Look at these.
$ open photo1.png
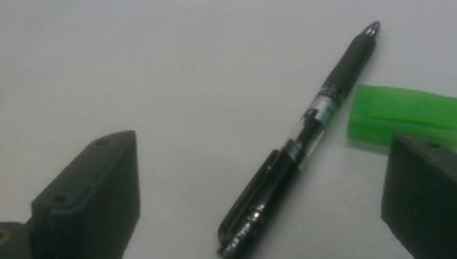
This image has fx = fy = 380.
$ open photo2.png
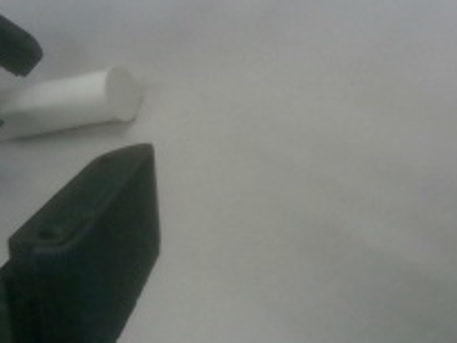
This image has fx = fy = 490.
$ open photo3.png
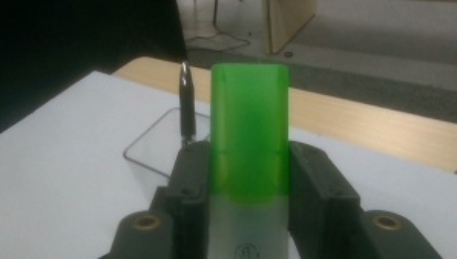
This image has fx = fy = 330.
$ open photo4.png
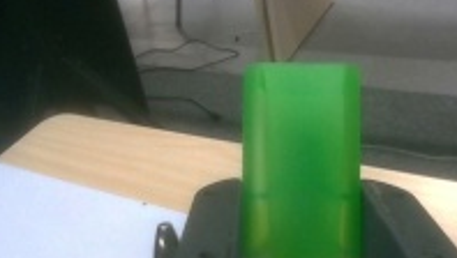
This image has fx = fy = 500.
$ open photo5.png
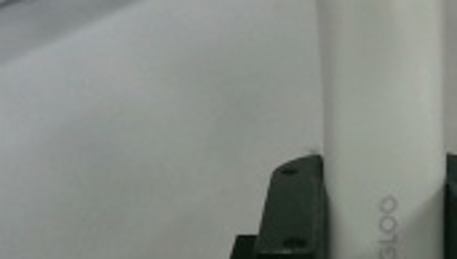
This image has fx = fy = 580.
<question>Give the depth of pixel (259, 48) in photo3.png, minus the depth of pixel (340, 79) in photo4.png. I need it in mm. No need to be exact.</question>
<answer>1901 mm</answer>
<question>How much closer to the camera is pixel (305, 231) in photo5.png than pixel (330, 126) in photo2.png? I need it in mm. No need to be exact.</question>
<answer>129 mm</answer>
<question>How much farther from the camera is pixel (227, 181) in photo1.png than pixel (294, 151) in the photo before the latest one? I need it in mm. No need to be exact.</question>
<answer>72 mm</answer>
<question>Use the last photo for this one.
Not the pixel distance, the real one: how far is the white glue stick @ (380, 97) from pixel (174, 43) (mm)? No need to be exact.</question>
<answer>160 mm</answer>
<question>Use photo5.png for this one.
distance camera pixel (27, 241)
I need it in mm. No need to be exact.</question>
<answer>170 mm</answer>
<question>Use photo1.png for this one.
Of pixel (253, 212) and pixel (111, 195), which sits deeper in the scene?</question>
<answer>Pixel (253, 212)</answer>
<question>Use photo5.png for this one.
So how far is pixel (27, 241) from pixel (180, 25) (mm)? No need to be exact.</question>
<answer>104 mm</answer>
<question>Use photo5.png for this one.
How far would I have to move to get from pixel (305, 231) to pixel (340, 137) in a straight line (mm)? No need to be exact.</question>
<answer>15 mm</answer>
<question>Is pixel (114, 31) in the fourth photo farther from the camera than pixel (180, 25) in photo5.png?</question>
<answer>Yep</answer>
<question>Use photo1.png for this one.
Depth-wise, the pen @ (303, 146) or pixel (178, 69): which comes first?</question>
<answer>The pen @ (303, 146)</answer>
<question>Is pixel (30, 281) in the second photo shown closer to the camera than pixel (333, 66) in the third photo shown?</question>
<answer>Yep</answer>
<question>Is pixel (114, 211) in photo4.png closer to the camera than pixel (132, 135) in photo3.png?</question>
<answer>Yep</answer>
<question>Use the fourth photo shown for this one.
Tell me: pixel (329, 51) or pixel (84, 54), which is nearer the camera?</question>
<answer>Pixel (84, 54)</answer>
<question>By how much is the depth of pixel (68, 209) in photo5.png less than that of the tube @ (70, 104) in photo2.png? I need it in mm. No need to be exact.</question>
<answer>60 mm</answer>
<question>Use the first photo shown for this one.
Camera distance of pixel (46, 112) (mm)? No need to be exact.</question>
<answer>201 mm</answer>
